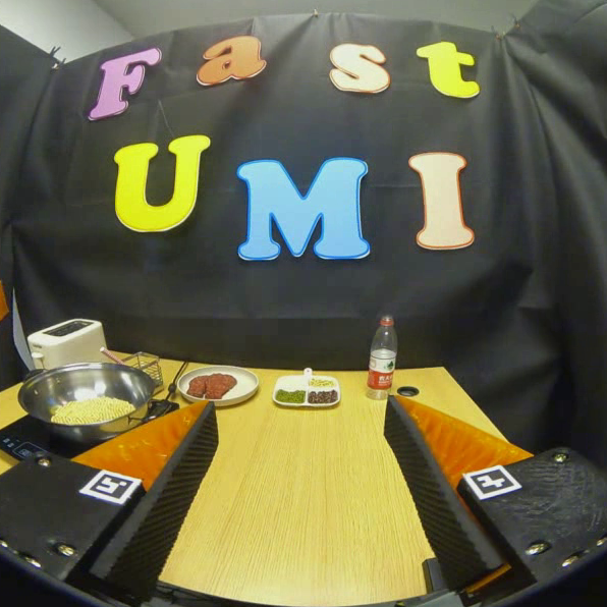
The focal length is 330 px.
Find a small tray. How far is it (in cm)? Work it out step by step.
Location: (306, 390)
Opposite edges: (274, 387), (342, 389)
Apparent span = √((342 − 274)² + (389 − 387)²) = 68 px
Real span ≈ 16.7 cm
Depth = focal length × real span ÷ apparent span = 330 × 16.7 ÷ 68 = 81.0 cm
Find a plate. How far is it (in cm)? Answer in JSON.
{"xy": [217, 385], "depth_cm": 75.8}
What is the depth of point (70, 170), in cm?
86.8
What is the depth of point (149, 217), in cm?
91.8
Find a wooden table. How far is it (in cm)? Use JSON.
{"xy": [305, 496], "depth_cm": 38.9}
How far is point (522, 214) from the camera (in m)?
0.818
